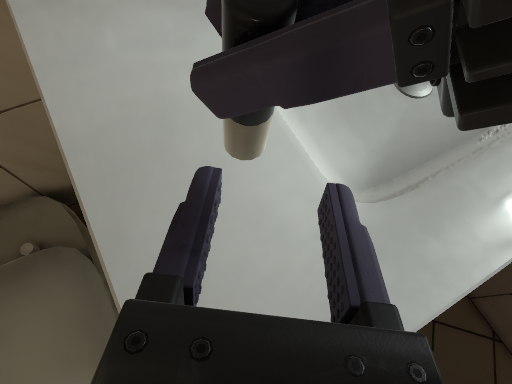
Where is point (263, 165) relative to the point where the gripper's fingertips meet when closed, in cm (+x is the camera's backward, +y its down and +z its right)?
(-11.1, -2.0, -0.1)

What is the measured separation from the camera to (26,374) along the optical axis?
48.2 cm

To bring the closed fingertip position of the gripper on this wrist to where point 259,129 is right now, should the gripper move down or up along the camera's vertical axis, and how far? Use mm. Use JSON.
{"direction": "up", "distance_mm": 24}

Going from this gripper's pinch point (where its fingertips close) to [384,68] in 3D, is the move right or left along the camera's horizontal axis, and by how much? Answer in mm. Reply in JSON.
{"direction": "right", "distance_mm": 23}

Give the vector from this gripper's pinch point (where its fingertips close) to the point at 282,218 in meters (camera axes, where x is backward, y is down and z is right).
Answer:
(-0.094, 0.021, 0.013)

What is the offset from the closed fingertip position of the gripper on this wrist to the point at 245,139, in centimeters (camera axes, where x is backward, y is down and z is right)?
(0.3, -2.1, -1.1)

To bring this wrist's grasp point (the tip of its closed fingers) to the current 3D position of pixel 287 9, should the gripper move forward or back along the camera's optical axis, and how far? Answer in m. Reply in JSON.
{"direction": "back", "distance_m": 0.051}

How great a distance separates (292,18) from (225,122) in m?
0.051

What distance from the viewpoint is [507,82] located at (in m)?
0.066

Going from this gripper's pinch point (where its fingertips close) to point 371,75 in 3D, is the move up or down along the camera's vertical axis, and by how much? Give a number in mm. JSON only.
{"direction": "up", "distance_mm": 27}

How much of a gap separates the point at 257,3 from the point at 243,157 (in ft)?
0.230

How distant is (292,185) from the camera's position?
0.774 feet

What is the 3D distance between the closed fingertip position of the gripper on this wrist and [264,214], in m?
0.096

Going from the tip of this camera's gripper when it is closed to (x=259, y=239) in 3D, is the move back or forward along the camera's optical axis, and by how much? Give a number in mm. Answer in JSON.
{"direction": "forward", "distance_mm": 86}

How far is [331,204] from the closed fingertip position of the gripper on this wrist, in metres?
0.027

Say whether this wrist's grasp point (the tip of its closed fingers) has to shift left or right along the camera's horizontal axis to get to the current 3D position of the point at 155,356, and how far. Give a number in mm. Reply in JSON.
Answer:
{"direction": "left", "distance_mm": 26}

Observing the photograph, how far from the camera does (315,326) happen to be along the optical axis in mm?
67

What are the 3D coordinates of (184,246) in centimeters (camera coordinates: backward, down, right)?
(-9.1, 1.6, -2.1)

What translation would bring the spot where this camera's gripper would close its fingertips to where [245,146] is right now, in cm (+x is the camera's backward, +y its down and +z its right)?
(-0.2, -1.9, -1.1)
